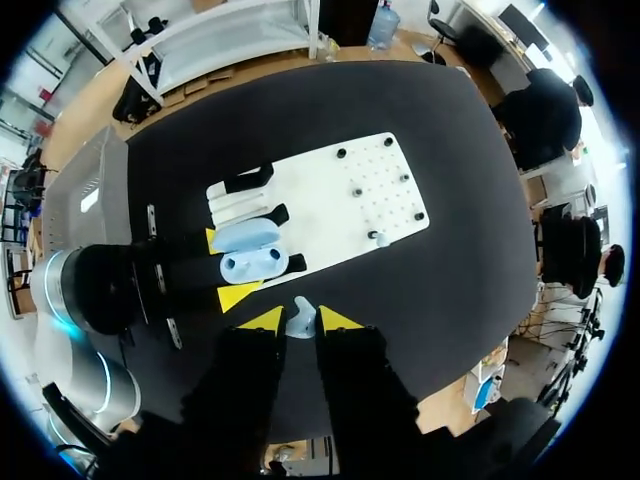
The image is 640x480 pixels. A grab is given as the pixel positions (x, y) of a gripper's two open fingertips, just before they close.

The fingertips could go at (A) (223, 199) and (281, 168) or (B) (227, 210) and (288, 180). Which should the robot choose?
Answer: A

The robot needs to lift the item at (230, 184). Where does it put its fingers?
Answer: [[247, 168], [256, 196]]

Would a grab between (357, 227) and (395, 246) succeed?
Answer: Yes

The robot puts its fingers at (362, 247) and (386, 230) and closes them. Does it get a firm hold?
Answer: Yes

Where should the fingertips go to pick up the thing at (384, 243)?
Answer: [[363, 242], [387, 235]]

